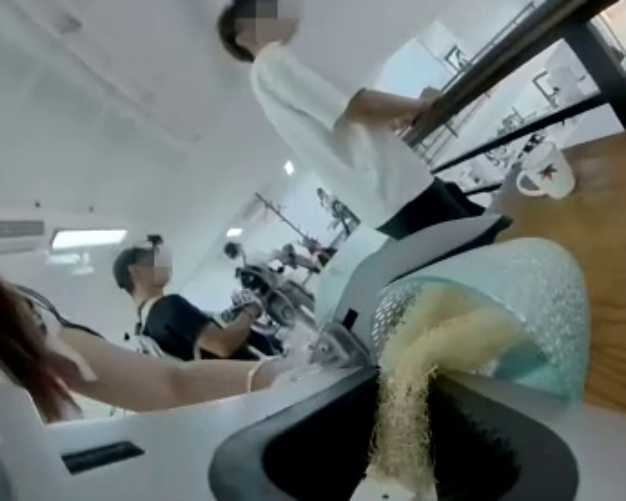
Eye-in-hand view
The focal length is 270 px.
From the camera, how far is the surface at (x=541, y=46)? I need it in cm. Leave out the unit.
33.2
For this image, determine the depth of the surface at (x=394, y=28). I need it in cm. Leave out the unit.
332.0
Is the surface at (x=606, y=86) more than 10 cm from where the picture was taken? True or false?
True
